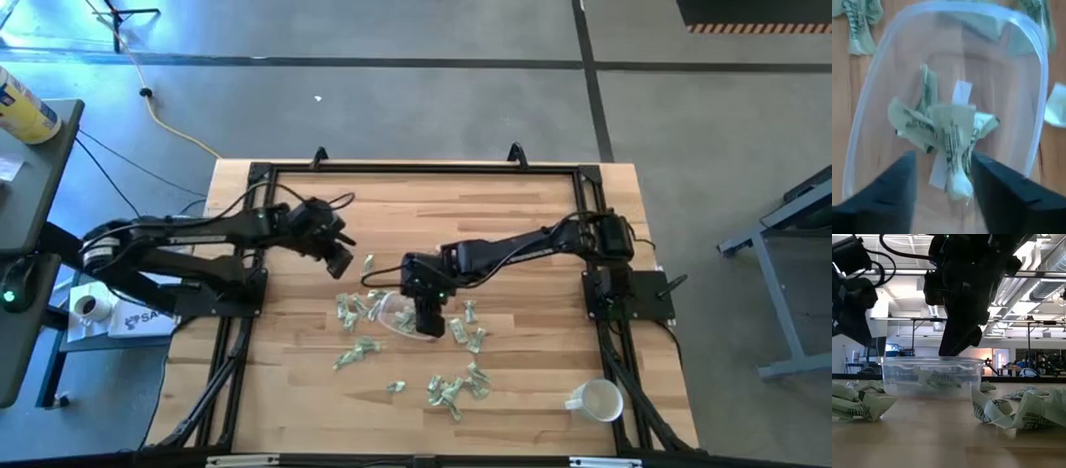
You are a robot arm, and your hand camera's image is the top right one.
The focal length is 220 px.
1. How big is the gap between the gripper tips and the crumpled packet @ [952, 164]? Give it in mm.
44 millimeters away.
